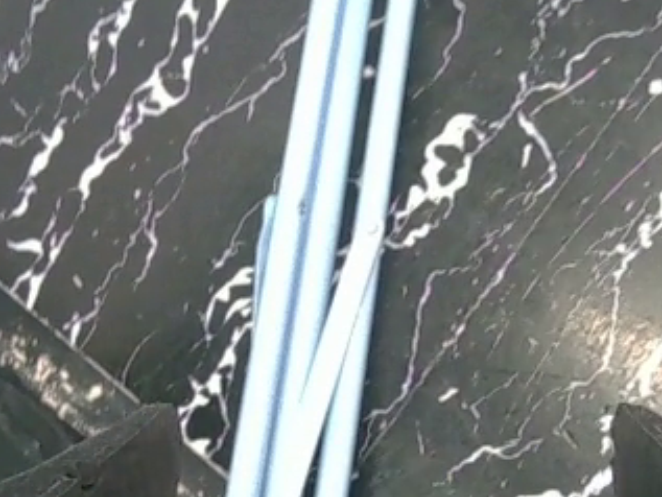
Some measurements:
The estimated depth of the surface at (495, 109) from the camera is 38 cm.
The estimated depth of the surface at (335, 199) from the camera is 36 cm.
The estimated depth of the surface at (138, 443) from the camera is 13 cm.
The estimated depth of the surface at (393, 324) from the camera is 37 cm.
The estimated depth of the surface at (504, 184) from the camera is 37 cm.
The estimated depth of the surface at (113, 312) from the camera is 42 cm.
